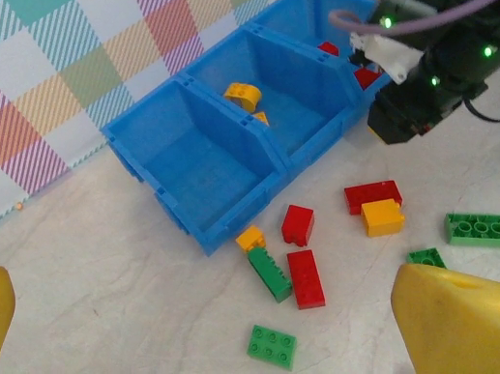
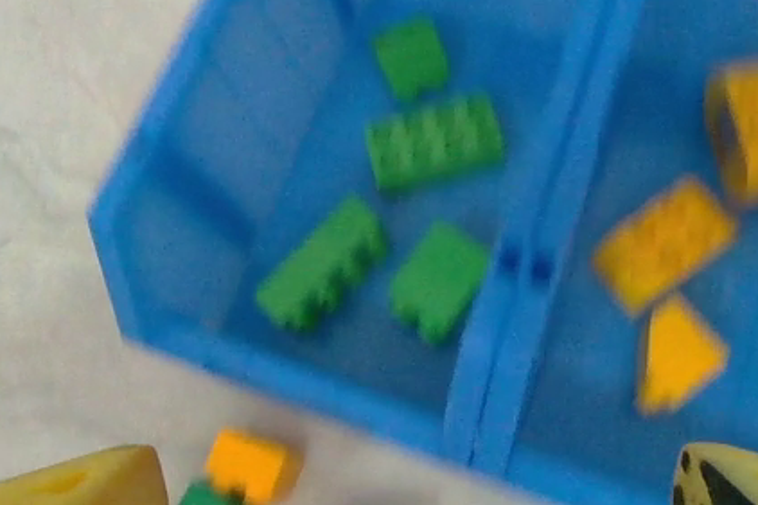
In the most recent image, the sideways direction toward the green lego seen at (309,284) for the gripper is left.
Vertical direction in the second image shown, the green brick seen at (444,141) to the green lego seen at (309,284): down.
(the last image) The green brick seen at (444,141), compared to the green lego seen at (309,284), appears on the right side in the image.
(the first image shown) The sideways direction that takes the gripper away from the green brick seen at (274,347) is left.
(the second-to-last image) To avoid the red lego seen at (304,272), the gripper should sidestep left.
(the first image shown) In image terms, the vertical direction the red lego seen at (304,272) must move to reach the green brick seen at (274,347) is down.
